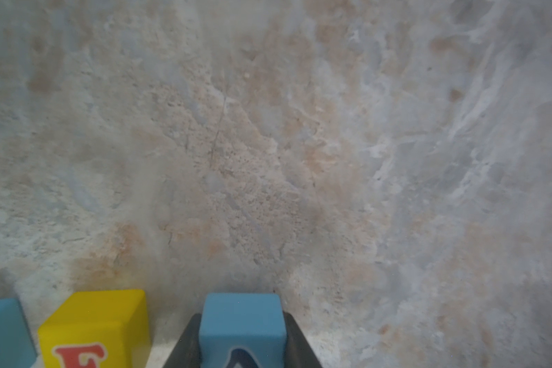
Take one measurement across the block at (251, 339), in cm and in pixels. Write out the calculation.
Physical size ≈ 2.8 cm
Edge pixels: (198, 339), (286, 339)
Apparent size = 286 - 198 = 88 px
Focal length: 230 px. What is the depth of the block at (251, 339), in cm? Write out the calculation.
Distance from the camera = focal length * physical size / apparent size = 230 * 2.8 / 88 = 7.3 cm
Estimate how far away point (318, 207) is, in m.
0.089
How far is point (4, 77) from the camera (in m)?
0.074
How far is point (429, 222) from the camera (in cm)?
9.2
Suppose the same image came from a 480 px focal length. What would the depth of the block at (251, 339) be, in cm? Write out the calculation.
Distance from the camera = focal length * physical size / apparent size = 480 * 2.8 / 88 = 15.3 cm
